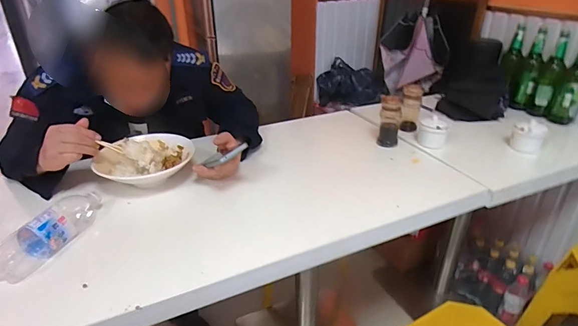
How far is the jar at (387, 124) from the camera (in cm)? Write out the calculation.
Edge pixels: (392, 95), (387, 148)
True size ≈ 14.6 cm
Apparent size = √((392 - 387)² + (148 - 95)²) = 53 px
Focal length ≈ 370 px
Depth = focal length × true size / apparent size = 370 × 14.6 / 53 = 101.9 cm
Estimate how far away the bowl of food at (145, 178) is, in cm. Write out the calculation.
Edge pixels: (92, 158), (192, 158)
True size ≈ 23.5 cm
Apparent size = 192 - 92 = 100 px
Depth = focal length × true size / apparent size = 370 × 23.5 / 100 = 87.0 cm
